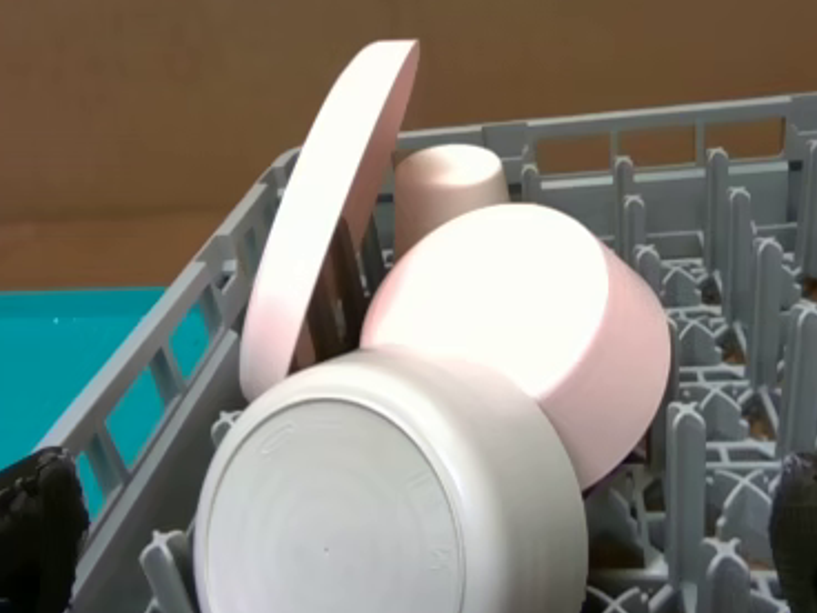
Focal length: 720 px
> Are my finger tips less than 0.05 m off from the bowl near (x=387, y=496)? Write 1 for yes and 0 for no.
0
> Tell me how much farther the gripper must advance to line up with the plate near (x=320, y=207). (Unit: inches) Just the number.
6.4
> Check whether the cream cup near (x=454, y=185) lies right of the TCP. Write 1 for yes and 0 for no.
1
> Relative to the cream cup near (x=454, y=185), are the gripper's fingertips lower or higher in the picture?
lower
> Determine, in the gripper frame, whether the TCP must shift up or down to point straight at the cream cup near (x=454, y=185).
down
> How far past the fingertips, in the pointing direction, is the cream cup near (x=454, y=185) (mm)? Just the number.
263
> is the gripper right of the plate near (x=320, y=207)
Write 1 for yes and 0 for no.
1
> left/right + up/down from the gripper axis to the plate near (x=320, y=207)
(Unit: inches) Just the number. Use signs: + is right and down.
[-1.5, 1.2]
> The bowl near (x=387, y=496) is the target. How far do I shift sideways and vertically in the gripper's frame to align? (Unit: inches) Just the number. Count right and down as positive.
[-0.4, 2.7]
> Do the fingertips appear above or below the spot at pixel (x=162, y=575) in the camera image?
above
